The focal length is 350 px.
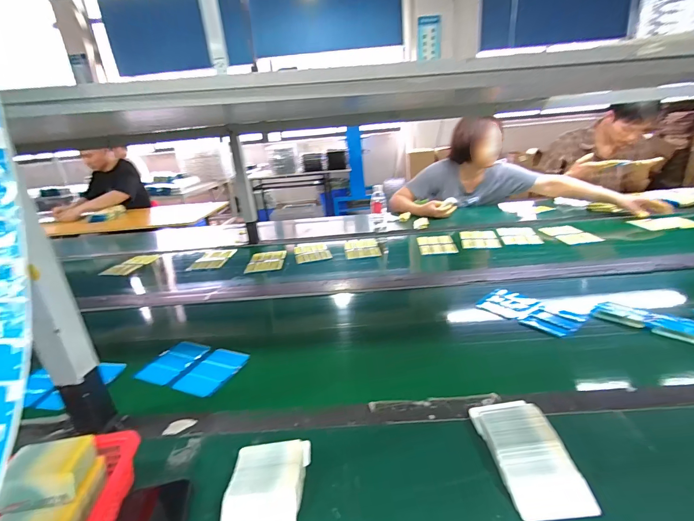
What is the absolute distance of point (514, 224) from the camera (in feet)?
4.808

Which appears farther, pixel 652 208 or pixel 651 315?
pixel 652 208

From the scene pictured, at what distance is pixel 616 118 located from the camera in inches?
64.70

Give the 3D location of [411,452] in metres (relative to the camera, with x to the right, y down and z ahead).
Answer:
(0.085, 0.253, 0.459)

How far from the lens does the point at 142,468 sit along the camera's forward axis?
1.554 feet

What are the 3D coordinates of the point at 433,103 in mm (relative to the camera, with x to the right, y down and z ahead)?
(478, -869, 1926)

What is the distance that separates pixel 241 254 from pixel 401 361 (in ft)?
2.494

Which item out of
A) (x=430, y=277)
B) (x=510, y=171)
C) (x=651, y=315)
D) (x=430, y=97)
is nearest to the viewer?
(x=651, y=315)

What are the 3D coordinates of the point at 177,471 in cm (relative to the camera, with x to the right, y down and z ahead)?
(-22.3, 27.9, 45.9)

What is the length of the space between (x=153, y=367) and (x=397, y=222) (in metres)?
1.164

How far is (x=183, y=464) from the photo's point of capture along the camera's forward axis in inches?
18.53

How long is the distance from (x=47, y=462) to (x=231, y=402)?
264 millimetres

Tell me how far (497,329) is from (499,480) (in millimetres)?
417

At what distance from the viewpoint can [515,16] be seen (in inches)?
54.55

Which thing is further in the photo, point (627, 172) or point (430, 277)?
point (627, 172)

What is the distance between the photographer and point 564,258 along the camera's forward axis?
1.179 m

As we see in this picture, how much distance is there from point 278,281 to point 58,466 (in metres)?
0.745

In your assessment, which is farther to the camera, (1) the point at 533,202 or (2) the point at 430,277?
(1) the point at 533,202

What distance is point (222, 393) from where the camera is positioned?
619 millimetres

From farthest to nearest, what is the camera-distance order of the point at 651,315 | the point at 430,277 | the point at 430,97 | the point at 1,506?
1. the point at 430,97
2. the point at 430,277
3. the point at 651,315
4. the point at 1,506

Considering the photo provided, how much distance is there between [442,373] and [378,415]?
58.8 cm

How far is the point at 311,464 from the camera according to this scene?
1.495ft

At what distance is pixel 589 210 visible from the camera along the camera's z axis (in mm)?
1461
